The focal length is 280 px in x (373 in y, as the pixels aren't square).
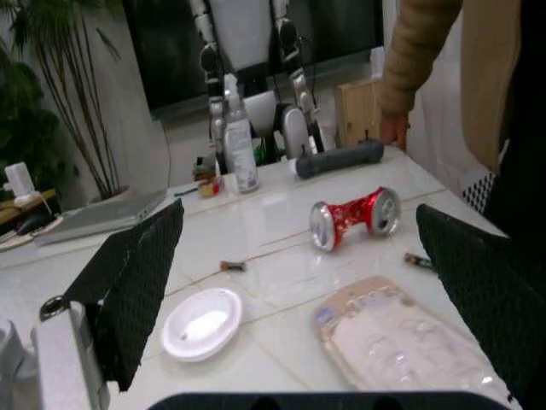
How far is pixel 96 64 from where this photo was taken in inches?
96.53

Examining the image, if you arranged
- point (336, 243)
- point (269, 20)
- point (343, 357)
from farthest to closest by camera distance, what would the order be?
1. point (269, 20)
2. point (336, 243)
3. point (343, 357)

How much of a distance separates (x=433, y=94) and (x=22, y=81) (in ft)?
9.324

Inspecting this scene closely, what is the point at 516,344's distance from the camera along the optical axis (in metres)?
0.074

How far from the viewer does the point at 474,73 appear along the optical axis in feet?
1.506

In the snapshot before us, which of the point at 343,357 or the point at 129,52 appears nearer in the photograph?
the point at 343,357

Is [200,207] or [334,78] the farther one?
[334,78]

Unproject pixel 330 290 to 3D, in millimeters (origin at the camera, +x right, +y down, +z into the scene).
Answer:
(79, 81, 353)

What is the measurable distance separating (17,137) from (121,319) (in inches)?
117.20

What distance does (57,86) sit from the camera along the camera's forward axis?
2.314m

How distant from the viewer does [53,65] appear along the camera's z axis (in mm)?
2273

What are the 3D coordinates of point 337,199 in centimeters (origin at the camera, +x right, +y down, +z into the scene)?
(14.0, -1.1, 56.4)

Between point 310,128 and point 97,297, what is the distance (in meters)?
1.067

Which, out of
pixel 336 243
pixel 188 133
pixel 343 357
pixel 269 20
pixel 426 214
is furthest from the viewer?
pixel 188 133

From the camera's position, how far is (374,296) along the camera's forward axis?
31.8 centimetres

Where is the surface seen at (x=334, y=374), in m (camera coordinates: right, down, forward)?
(0.062, 0.118, 0.258)

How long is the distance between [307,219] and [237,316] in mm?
237

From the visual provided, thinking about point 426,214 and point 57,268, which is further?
point 57,268

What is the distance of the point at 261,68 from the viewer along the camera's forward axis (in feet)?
3.266

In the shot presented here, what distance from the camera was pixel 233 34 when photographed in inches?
37.44

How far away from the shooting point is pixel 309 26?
2.138 metres

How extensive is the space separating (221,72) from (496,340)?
1.094m

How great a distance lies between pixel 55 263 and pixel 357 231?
0.670 m
